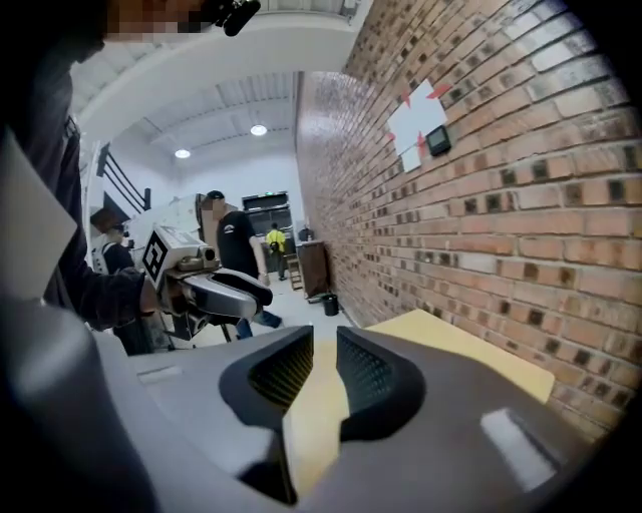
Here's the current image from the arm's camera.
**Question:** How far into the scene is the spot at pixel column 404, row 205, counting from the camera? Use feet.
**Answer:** roughly 2.1 ft

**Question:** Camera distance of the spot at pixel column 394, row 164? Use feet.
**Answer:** roughly 2.1 ft

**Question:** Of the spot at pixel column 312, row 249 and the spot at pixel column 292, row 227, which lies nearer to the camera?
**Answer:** the spot at pixel column 312, row 249

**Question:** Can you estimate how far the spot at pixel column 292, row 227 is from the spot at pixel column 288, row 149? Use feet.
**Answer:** roughly 9.4 ft

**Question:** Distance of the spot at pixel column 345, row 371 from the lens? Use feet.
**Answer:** roughly 0.3 ft

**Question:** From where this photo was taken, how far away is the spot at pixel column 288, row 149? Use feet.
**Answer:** roughly 15.6 ft

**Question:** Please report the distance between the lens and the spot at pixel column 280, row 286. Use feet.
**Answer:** roughly 12.5 ft

